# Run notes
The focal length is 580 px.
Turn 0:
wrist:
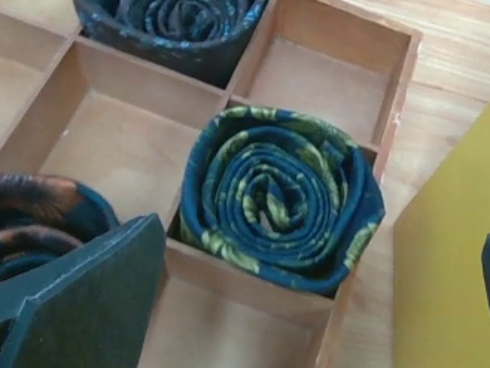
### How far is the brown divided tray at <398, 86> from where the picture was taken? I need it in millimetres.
313 mm

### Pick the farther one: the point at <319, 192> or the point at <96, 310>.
the point at <319, 192>

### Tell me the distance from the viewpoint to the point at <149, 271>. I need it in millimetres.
146 mm

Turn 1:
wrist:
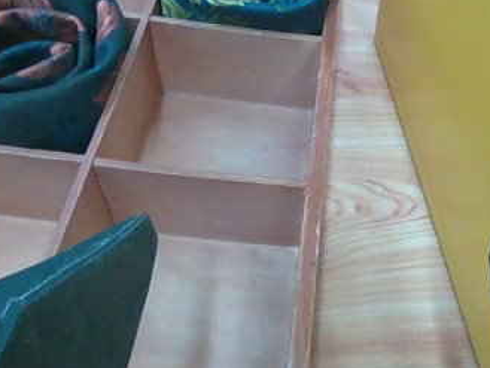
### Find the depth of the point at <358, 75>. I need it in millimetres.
323 mm

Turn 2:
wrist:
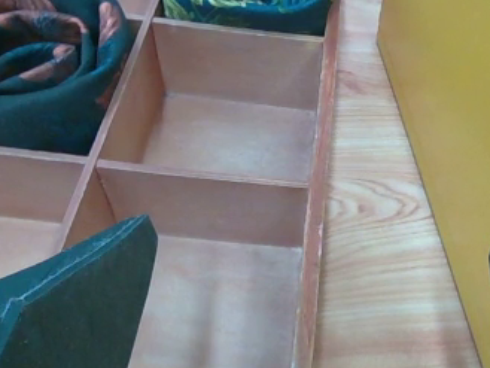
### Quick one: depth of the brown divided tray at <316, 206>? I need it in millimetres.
216 mm

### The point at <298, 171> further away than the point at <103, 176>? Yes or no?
yes

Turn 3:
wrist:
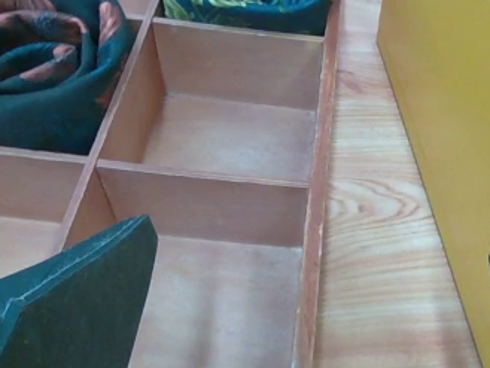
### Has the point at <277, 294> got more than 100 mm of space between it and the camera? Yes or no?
yes

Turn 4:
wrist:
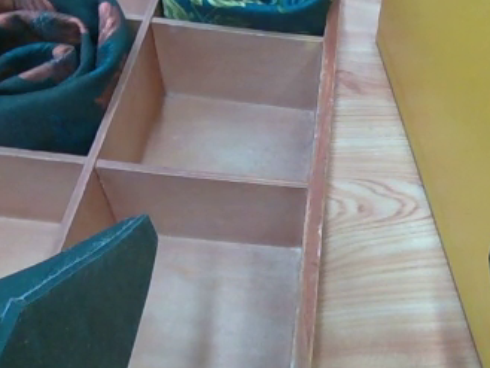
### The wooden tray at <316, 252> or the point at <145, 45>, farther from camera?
the point at <145, 45>

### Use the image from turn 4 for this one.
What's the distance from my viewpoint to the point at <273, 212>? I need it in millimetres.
237 mm

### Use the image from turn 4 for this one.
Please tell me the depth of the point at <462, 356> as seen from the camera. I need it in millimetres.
224 mm

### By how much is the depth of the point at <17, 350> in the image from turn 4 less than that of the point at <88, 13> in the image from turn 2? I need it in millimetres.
168 mm

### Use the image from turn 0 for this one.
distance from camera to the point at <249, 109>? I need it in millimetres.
286 mm

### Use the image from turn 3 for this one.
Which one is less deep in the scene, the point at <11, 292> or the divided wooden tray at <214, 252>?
the point at <11, 292>

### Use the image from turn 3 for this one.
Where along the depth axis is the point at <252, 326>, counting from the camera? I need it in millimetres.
234 mm

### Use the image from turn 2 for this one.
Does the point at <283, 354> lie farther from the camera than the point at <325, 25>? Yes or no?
no

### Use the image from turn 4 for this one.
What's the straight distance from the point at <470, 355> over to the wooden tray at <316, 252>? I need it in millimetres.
81 mm

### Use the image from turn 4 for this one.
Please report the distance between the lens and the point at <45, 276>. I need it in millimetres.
107 mm

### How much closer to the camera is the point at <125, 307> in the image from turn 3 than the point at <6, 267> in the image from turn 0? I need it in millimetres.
121 mm

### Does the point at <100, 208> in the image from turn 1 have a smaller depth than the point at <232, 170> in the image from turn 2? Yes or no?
yes

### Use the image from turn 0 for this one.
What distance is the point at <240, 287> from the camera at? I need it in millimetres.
279 mm

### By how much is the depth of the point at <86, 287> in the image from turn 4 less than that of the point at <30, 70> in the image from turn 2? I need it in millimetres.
141 mm

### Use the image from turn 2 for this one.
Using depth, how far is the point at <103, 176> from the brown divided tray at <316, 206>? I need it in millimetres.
82 mm

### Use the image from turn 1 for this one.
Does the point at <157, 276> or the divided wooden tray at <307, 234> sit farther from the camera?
the point at <157, 276>

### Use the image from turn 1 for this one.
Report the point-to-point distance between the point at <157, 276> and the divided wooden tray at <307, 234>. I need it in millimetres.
74 mm

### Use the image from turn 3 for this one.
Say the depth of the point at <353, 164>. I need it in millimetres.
281 mm

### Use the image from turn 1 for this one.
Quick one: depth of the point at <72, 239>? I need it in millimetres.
215 mm

